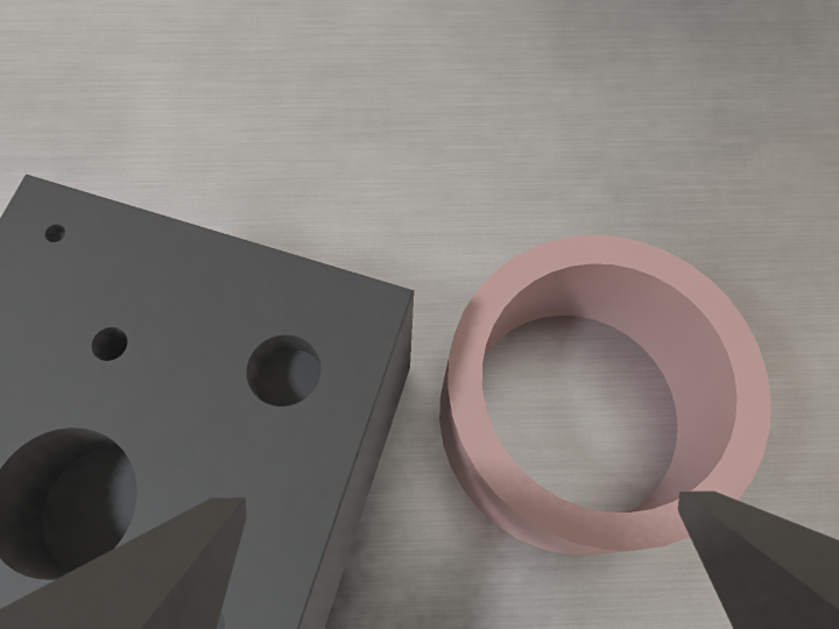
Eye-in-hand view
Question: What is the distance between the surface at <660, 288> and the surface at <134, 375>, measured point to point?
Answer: 158 mm

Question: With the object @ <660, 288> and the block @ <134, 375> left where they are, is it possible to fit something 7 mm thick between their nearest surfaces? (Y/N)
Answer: Y

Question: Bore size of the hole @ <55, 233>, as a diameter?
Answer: 5 mm

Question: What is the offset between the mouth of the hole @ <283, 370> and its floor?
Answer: 13 mm

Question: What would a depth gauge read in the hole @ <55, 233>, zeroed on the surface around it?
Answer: 4 mm

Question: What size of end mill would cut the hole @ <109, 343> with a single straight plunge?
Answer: 9 mm

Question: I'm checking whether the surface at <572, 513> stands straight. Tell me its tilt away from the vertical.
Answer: 90°

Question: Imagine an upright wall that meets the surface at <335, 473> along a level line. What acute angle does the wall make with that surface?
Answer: 90°

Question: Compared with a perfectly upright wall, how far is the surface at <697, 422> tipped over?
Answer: 0°

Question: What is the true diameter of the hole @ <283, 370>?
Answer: 19 mm

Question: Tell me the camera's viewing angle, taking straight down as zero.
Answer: 20°

